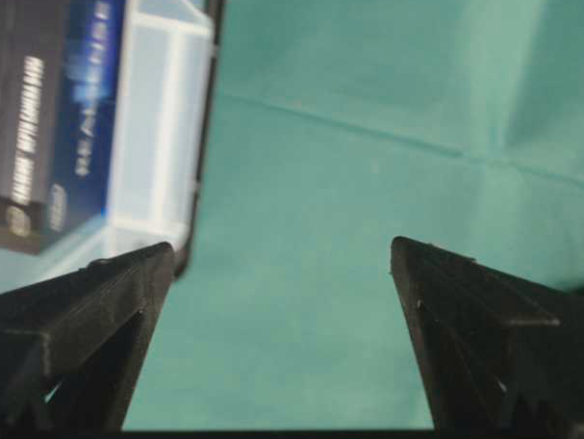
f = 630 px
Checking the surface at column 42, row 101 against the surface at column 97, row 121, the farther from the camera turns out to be the surface at column 97, row 121.
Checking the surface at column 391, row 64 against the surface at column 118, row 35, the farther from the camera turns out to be the surface at column 391, row 64.
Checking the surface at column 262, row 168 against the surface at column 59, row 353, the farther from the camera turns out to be the surface at column 262, row 168.
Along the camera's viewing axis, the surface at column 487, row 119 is 37 centimeters out.
